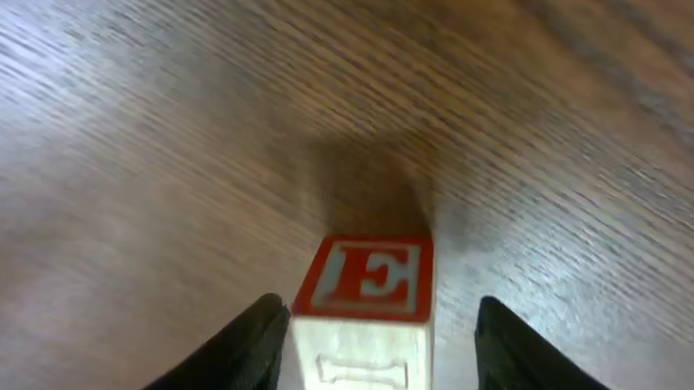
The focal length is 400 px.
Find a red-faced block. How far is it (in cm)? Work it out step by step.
Location: (363, 306)
Edges: (293, 314), (431, 314)
Size in pixels = 431 - 293 = 138 px
Real size: about 2.8 cm
Depth = focal length * real size / size in pixels = 400 * 2.8 / 138 = 8.1 cm
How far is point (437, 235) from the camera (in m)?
0.11
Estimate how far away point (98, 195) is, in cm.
11.7
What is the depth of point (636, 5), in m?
0.08
